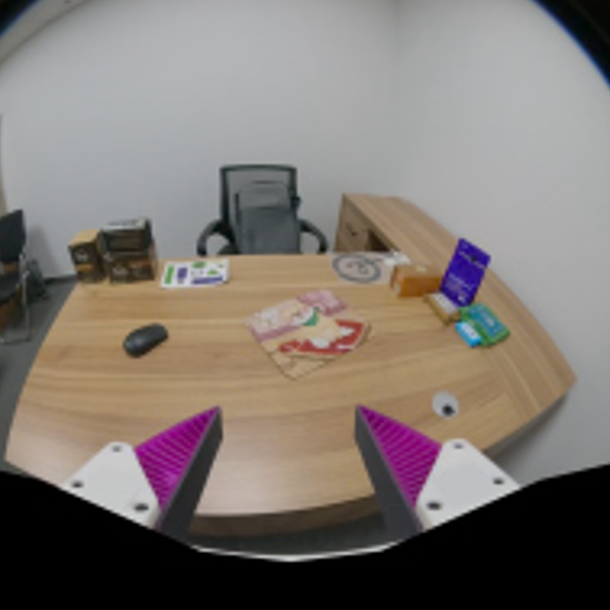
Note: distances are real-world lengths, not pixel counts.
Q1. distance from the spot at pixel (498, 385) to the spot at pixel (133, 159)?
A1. 2.17 metres.

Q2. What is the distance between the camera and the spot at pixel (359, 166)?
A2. 1.81 metres.

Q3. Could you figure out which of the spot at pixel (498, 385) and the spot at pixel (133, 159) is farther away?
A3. The spot at pixel (133, 159).

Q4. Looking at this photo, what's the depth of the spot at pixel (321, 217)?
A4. 2.01 metres.

